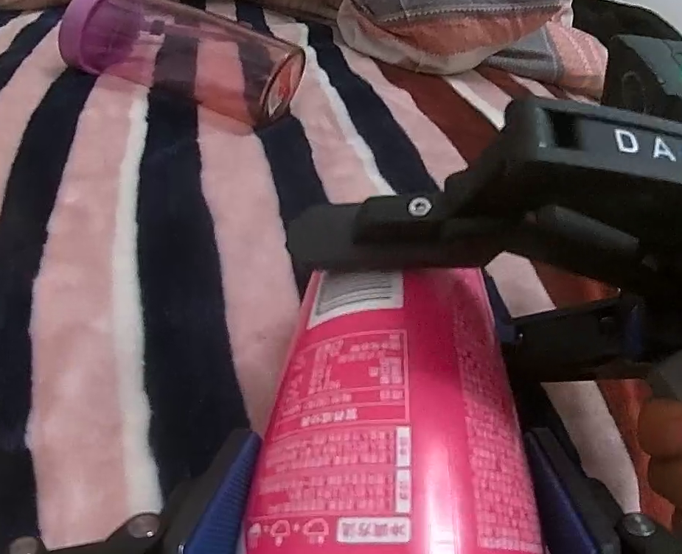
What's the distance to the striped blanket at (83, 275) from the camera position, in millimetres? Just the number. 155
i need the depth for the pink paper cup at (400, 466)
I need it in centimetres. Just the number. 7.7
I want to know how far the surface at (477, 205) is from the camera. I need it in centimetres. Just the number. 9.1
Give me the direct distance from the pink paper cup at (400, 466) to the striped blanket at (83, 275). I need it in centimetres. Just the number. 14.0
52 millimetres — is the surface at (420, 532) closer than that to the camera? No
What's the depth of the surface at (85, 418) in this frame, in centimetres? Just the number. 12.2
